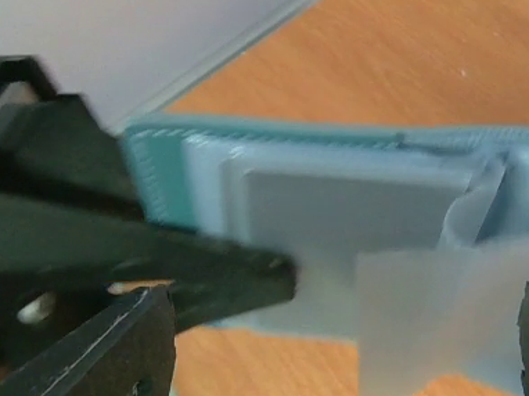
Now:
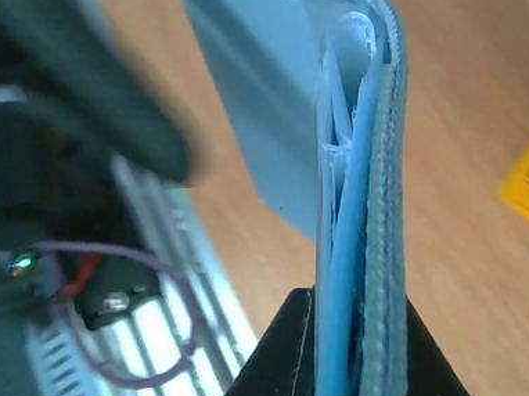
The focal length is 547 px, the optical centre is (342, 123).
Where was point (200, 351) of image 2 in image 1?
out of view
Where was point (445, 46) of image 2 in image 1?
hidden
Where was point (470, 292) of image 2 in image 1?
out of view
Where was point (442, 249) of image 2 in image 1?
out of view
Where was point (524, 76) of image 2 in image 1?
hidden
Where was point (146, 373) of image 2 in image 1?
out of view
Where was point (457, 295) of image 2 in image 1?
out of view
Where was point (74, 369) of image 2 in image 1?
out of view
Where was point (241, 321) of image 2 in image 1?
out of view
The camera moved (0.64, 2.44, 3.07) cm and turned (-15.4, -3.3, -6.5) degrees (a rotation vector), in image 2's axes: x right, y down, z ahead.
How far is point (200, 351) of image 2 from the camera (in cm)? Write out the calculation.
Match in image 1: out of view, so can't triangulate
Depth ≈ 41.8 cm
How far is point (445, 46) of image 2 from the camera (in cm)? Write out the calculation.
Match in image 1: hidden, so can't triangulate
Depth ≈ 45.7 cm
